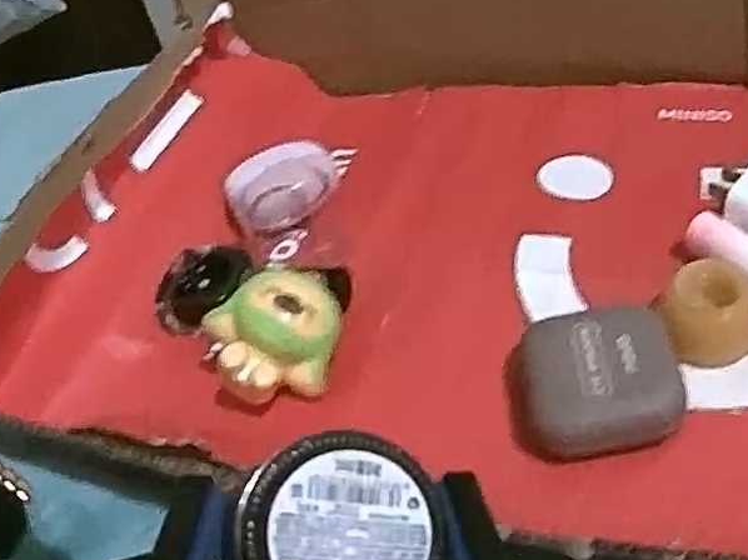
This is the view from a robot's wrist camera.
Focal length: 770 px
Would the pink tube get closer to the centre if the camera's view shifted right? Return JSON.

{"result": "yes"}

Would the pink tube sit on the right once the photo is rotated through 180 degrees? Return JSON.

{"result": "no"}

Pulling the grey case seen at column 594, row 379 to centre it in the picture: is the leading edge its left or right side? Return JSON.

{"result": "left"}

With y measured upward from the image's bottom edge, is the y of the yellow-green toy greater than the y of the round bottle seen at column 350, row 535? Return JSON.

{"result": "yes"}

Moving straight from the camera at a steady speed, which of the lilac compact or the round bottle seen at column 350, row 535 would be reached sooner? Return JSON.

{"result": "the round bottle"}

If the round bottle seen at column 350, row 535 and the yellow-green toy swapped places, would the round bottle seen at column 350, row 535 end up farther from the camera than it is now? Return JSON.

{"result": "yes"}

